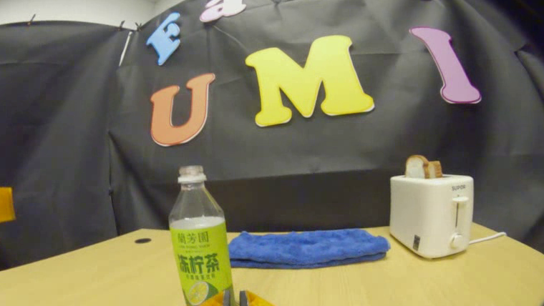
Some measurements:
Weighing point (x=171, y=148) against point (x=290, y=292) for camera distance, the nearer is point (x=290, y=292).
Between point (x=327, y=303) and point (x=326, y=111), the one more in the foreground is point (x=327, y=303).
Of point (x=227, y=199) and point (x=130, y=302), the more distant from the viewpoint is point (x=227, y=199).
Point (x=296, y=47) appears at a camera distance of 69.1 centimetres.
